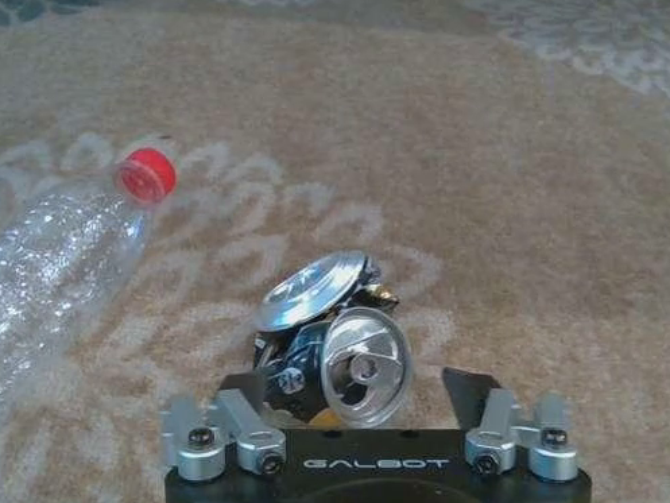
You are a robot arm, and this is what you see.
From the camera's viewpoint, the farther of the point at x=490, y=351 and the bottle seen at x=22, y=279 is the point at x=490, y=351.
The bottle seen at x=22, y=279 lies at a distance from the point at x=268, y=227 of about 150 mm.
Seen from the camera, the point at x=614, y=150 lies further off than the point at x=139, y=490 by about 229 mm.
